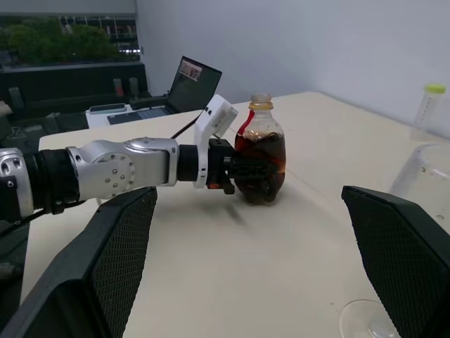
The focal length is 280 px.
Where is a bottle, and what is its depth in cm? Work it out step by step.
Location: (259, 151)
Edge pixels: (260, 94), (260, 203)
Size in the image = 203 - 94 = 109 px
Actual size ≈ 15.6 cm
Depth = focal length · actual size / size in the image = 280 · 15.6 / 109 = 40.1 cm
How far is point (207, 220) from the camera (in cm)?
37.3
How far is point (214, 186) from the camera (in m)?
0.378
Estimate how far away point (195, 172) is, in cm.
35.9
